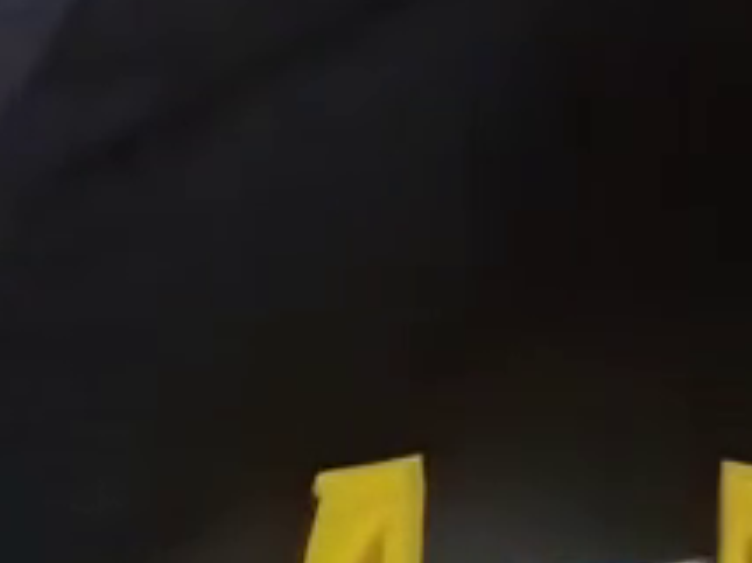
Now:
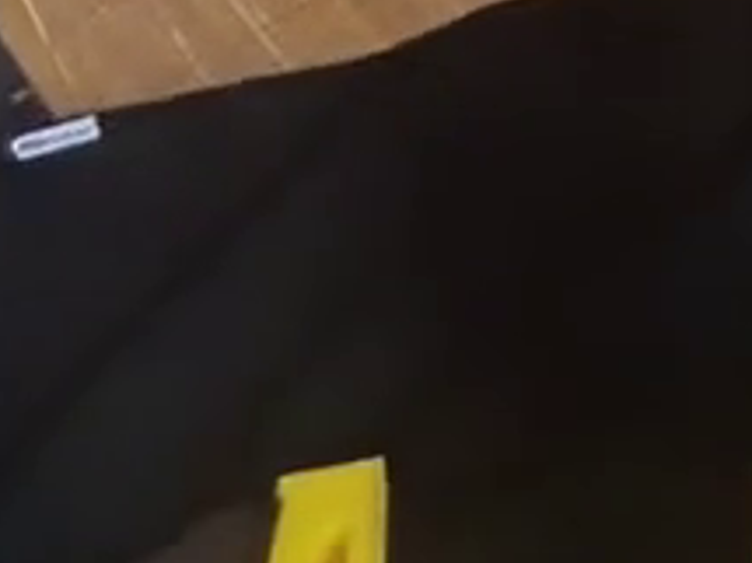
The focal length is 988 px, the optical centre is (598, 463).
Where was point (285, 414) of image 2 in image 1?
[619, 145]
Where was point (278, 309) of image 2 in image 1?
[630, 22]
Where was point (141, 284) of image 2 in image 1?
out of view
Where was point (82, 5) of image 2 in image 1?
out of view
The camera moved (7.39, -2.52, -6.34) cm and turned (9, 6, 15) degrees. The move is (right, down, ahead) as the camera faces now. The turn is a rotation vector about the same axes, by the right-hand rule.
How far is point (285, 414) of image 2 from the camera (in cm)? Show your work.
Same point in image 1: (619, 145)
Lens distortion: too large to triangulate
Depth by eye: about 35.5 cm
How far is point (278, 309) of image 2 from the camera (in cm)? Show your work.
Same point in image 1: (630, 22)
Lens distortion: too large to triangulate
Depth by eye: about 37.2 cm
